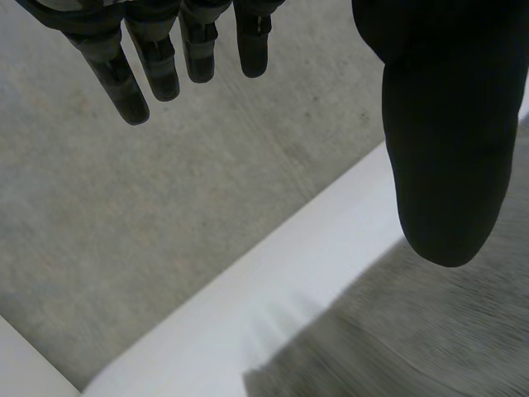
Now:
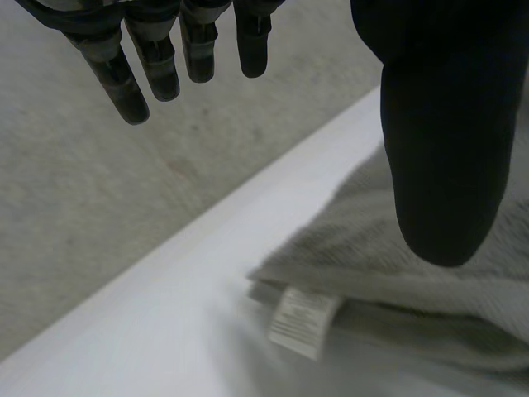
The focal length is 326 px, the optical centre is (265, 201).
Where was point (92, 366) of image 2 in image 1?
[258, 326]
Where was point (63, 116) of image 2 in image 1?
[196, 110]
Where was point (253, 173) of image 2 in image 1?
[360, 156]
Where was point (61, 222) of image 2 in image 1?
[197, 205]
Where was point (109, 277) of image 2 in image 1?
[236, 255]
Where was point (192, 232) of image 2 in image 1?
[312, 213]
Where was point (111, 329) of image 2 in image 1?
[262, 297]
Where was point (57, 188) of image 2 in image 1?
[193, 175]
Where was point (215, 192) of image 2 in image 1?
[326, 175]
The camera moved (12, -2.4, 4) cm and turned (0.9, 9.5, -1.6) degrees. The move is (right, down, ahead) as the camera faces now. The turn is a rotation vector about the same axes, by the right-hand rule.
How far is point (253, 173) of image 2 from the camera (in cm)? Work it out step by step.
Match in image 1: (360, 156)
Lens distortion: small
Without the rotation = (360, 156) rotated by (-0.9, -9.5, 1.6) degrees = (305, 164)
Disparity in x = 305 − 253 = 52 px
Pixels from centre = 305 − 265 = 40 px
Depth = (focal length × move right − pixels from centre × move ahead) / disparity = (326 × 12 − 40 × 4) / 52 = (3912 − 160) / 52 = 3752 / 52 = 72.2 cm
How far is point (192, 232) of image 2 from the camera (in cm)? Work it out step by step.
Match in image 1: (312, 213)
Lens distortion: small
Without the rotation = (312, 213) rotated by (-0.9, -9.5, 1.6) degrees = (257, 219)
Disparity in x = 257 − 192 = 65 px
Pixels from centre = 257 − 265 = -8 px
Depth = (focal length × move right − pixels from centre × move ahead) / disparity = (326 × 12 − (-8) × 4) / 65 = (3912 − (-32)) / 65 = 3944 / 65 = 60.7 cm
